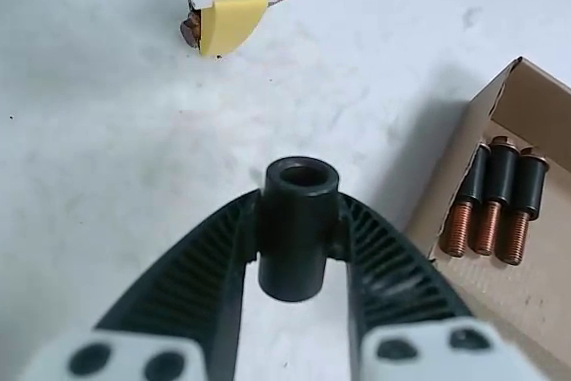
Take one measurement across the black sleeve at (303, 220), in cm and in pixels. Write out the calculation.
True span ≈ 4.2 cm
Edge pixels: (303, 156), (303, 300)
Span in the image = 300 - 156 = 144 px
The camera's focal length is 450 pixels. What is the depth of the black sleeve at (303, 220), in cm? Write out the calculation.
Distance = focal length * true span / span in the image = 450 * 4.2 / 144 = 13.1 cm
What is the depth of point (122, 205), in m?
0.206
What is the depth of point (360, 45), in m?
0.298
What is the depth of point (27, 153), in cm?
20.6
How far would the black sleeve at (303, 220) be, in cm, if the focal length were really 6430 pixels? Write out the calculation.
Distance = focal length * true span / span in the image = 6430 * 4.2 / 144 = 187.5 cm
